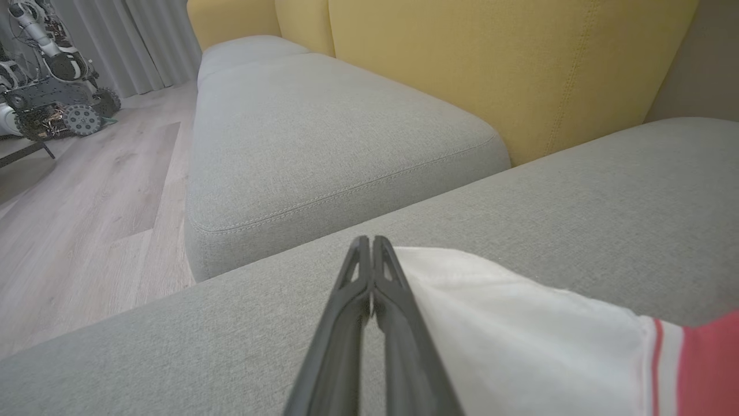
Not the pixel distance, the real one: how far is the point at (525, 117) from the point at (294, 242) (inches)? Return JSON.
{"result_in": 18.1}
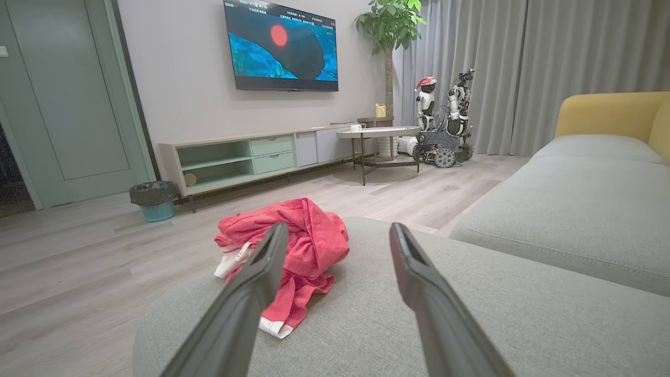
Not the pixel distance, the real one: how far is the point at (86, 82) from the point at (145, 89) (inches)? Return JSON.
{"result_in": 31.3}
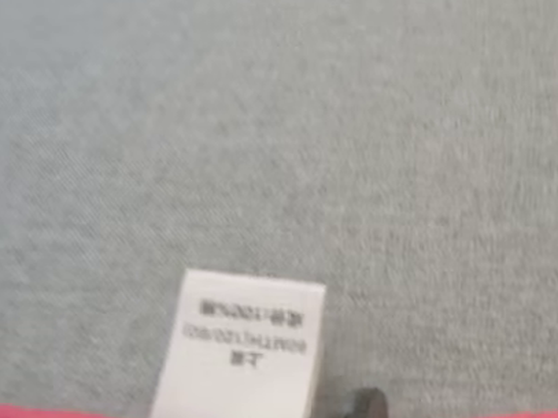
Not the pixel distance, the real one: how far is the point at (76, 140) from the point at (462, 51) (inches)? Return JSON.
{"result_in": 4.2}
